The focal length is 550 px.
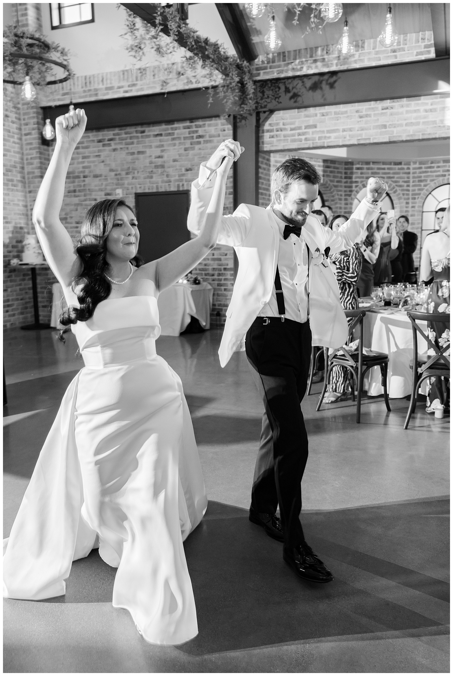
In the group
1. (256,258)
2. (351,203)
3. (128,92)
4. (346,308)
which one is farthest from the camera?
(351,203)

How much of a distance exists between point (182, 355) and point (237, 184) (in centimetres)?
347

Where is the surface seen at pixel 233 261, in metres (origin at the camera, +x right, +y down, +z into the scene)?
(0.12, -1.35, 9.67)

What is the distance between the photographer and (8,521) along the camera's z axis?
292cm

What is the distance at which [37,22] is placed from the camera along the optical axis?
32.6 feet

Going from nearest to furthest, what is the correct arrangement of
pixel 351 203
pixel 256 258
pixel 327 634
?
pixel 327 634 < pixel 256 258 < pixel 351 203

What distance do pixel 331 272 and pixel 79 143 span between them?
9.09 meters

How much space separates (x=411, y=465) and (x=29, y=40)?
8135mm

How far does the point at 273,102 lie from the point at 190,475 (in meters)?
7.41

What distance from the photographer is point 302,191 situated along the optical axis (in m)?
2.38

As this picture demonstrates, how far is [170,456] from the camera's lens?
2049 mm

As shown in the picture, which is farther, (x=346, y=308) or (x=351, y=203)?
(x=351, y=203)

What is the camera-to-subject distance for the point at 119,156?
33.6 ft

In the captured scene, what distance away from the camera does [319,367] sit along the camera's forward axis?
603 centimetres

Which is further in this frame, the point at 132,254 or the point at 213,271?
the point at 213,271

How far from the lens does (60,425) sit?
231 centimetres

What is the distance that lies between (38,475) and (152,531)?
25.6 inches

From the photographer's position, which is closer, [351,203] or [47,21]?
[47,21]

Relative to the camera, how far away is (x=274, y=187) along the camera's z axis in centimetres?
252

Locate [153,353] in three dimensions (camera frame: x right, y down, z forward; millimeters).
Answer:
(-293, 64, 2184)

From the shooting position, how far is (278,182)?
2.48m

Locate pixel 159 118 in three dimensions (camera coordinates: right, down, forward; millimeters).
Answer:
(-1170, -3843, 9570)

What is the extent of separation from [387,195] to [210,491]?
36.7ft
